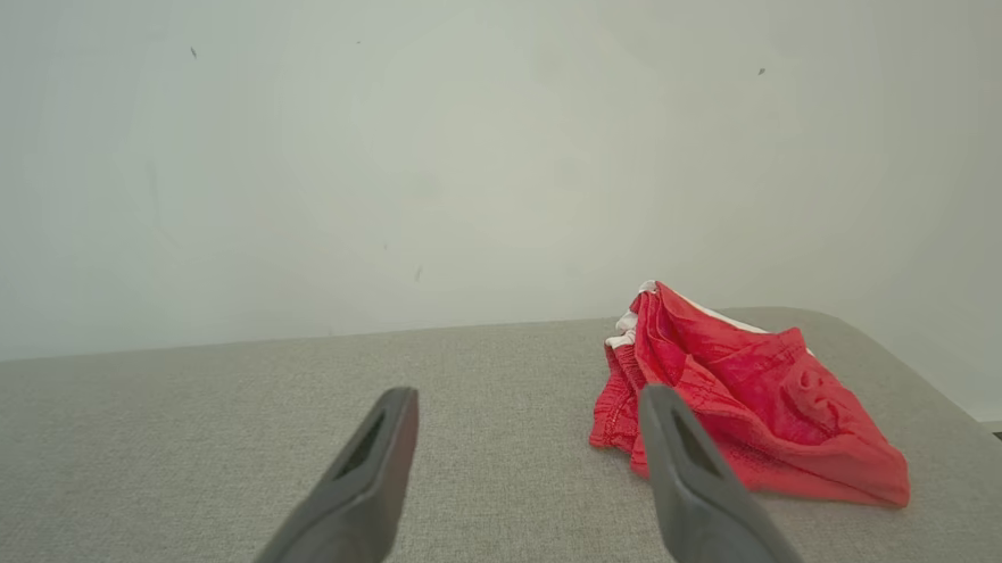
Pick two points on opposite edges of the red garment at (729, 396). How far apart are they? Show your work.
Physical span ~ 15.5 cm
Opposite edges: (609, 370), (877, 428)
Apparent span = sqrt((877 - 609)**2 + (428 - 370)**2) = 274 px
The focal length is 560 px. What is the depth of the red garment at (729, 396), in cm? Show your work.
Distance = focal length * physical span / apparent span = 560 * 15.5 / 274 = 31.7 cm
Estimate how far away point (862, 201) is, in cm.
62.7
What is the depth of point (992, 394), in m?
0.769
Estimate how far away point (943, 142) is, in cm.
60.2
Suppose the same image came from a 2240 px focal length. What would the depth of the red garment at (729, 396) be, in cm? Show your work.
Distance = focal length * physical span / apparent span = 2240 * 15.5 / 274 = 126.7 cm
